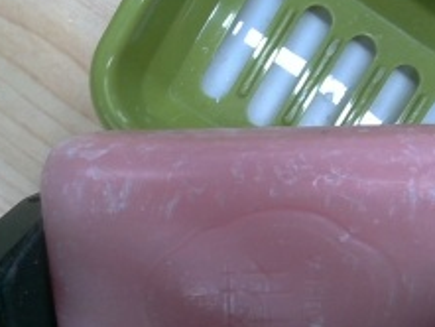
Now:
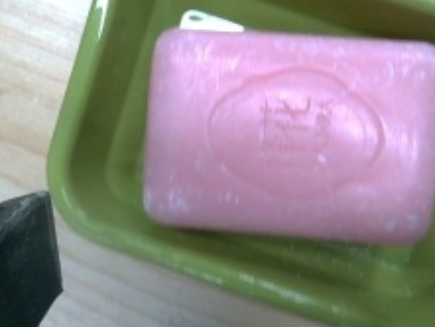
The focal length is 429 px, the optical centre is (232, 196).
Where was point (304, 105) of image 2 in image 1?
moved
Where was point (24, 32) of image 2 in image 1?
out of view
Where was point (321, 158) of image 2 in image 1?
moved
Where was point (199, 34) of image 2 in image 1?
moved
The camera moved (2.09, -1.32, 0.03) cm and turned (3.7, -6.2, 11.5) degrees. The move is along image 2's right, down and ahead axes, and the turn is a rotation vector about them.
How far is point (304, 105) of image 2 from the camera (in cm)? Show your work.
In image 1: it moved, so can't triangulate
Estimated depth ≈ 9.9 cm
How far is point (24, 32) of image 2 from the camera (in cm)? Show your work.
In image 1: out of view, so can't triangulate
Estimated depth ≈ 14.7 cm
